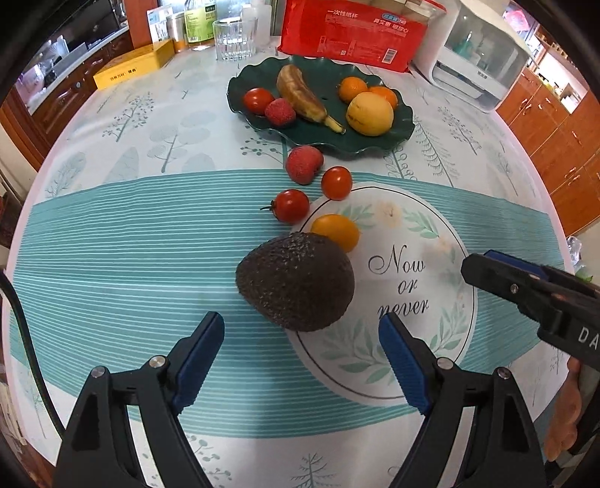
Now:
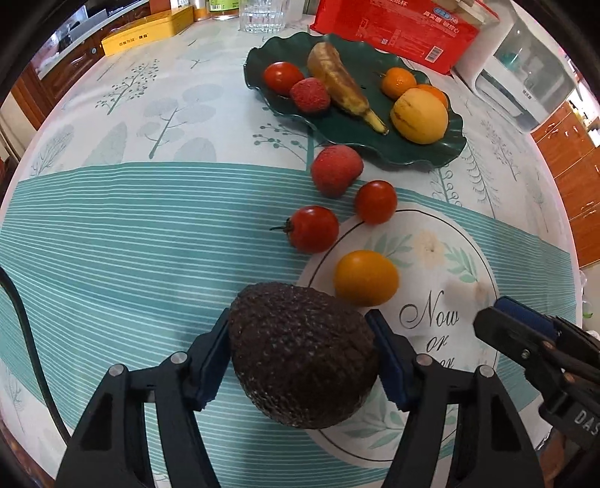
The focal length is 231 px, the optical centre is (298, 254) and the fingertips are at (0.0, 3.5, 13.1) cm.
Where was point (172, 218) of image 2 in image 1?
[187, 213]
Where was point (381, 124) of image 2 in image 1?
[339, 126]
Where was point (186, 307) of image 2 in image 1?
[202, 273]
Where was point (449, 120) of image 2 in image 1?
[396, 113]
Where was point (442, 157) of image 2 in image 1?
[394, 143]
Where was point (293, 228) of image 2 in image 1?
[276, 206]
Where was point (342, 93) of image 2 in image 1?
[304, 107]
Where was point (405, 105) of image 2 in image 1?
[354, 107]
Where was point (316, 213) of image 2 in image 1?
[292, 193]
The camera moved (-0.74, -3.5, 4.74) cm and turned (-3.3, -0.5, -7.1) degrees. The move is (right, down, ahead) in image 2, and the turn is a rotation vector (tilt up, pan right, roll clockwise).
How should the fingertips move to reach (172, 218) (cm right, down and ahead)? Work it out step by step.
In image 1: (187, 213)
Lens distortion: too large to triangulate
Depth ≈ 13.3 cm
Right of the camera ≈ -8.2 cm
Down from the camera ≈ -2.3 cm
From the fingertips = (right, down, depth) − fingertips = (-8.2, -2.3, 13.3) − (0.0, 3.5, 13.1) = (-8.2, -5.8, 0.2) cm
If I closed now, would that point be between the fingertips? no
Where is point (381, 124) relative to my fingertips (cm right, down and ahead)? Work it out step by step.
In image 1: (339, 126)
Lens distortion: too large to triangulate
Depth ≈ 16.9 cm
Right of the camera ≈ 7.3 cm
Down from the camera ≈ -11.3 cm
From the fingertips = (right, down, depth) − fingertips = (7.3, -11.3, 16.9) − (0.0, 3.5, 13.1) = (7.3, -14.8, 3.8) cm
If I closed now, would that point be between the fingertips? no
